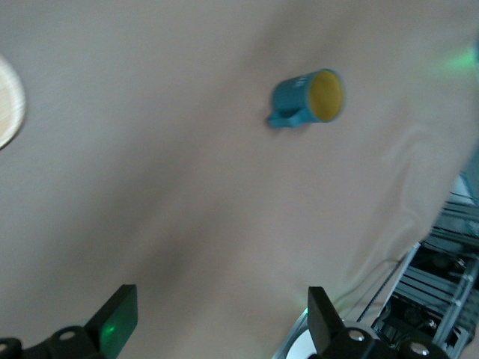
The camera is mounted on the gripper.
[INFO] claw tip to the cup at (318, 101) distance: 386 millimeters.
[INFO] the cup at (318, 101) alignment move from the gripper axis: 134 millimeters right; 167 millimeters up.
